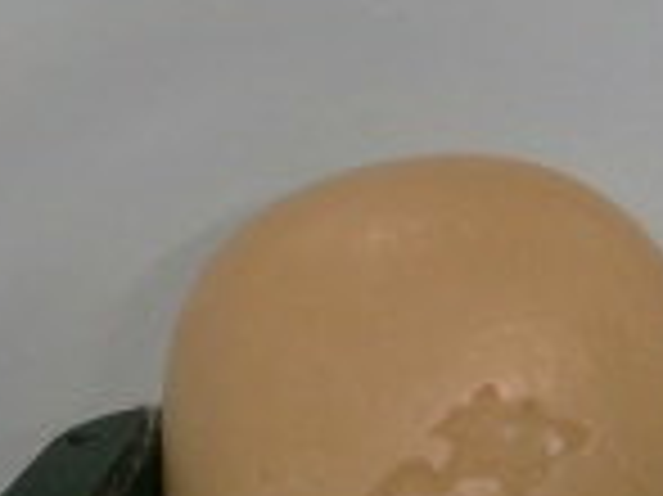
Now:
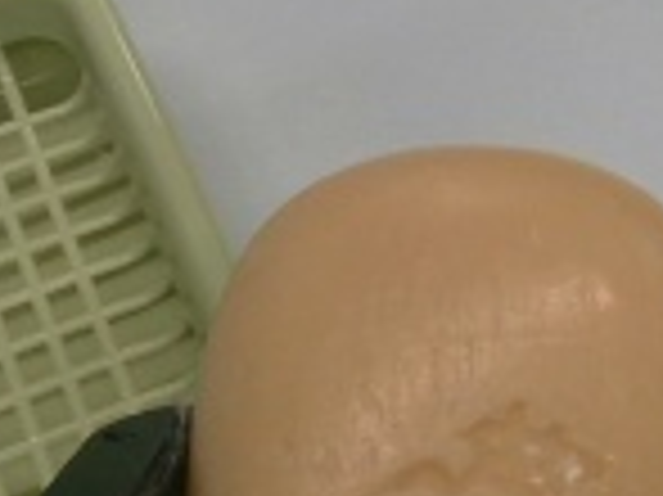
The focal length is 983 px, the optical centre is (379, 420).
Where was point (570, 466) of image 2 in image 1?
moved
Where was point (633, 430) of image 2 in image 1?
moved
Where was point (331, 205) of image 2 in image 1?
moved
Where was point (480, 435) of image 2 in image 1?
moved
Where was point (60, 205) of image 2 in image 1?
out of view
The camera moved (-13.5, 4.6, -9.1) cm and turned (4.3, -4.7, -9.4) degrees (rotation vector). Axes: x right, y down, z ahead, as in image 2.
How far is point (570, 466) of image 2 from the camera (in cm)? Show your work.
Match in image 1: it moved, so can't triangulate
Estimated depth ≈ 7.8 cm
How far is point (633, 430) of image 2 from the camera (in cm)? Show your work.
Match in image 1: it moved, so can't triangulate
Estimated depth ≈ 8.0 cm
